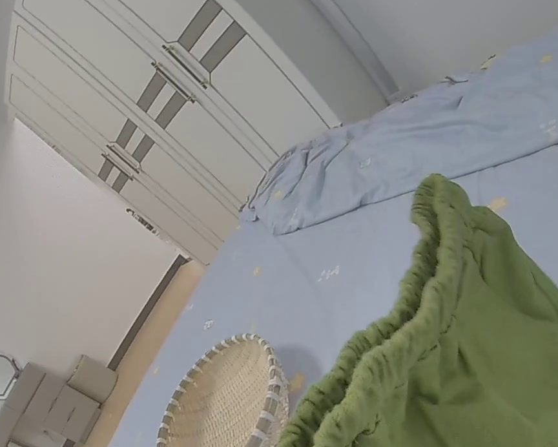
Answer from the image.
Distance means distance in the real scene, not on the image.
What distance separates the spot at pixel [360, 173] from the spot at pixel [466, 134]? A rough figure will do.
around 28 cm
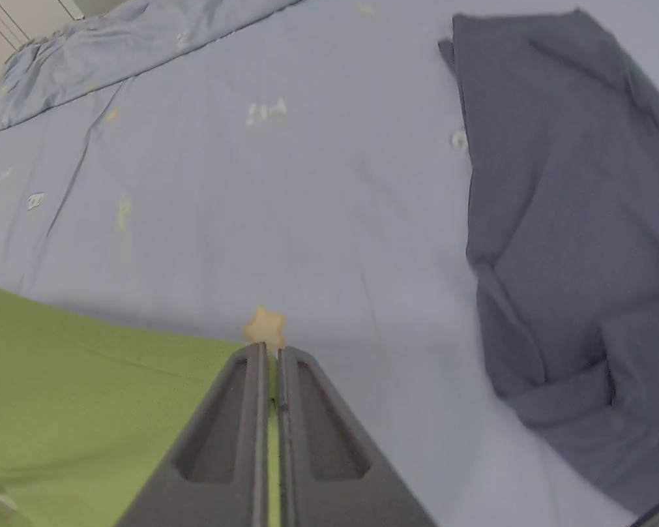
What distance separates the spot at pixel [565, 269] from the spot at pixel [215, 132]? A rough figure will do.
around 36 cm
